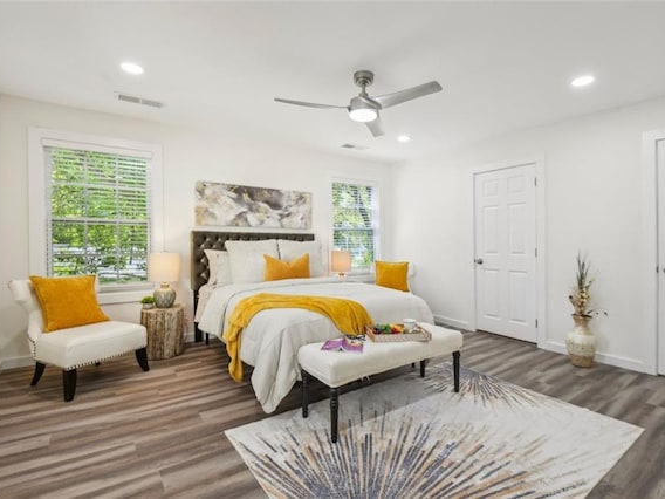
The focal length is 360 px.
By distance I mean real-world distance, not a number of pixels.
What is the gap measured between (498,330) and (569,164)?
2.19m

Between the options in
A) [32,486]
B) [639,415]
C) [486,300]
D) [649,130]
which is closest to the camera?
[32,486]

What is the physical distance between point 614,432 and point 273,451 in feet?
7.06

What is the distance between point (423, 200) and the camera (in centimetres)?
556

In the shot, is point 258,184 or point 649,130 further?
point 258,184

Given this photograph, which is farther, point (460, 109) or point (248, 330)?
point (460, 109)

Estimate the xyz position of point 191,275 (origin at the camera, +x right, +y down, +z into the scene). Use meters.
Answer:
(-1.70, 0.32, 4.38)

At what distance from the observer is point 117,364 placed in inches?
143

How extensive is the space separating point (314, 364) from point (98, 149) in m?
3.42

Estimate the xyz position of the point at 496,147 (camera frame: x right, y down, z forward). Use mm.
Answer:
(2128, -1323, 4491)

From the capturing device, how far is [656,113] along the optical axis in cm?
318

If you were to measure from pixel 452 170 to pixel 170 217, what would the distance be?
12.5 feet

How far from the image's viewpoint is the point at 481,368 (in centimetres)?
341

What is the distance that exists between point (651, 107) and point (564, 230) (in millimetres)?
1353

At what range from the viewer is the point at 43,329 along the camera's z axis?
3077 mm

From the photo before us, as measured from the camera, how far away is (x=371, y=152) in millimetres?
5419

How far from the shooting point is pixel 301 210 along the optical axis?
522cm

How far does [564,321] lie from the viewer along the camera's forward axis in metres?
3.85

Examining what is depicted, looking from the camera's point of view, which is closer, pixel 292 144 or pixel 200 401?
pixel 200 401

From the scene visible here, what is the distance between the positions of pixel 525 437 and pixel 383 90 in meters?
2.89

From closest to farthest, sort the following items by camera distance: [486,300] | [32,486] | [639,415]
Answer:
[32,486]
[639,415]
[486,300]

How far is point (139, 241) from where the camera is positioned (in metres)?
4.21

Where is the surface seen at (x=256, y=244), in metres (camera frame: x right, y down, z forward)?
(-0.92, -0.07, 4.39)
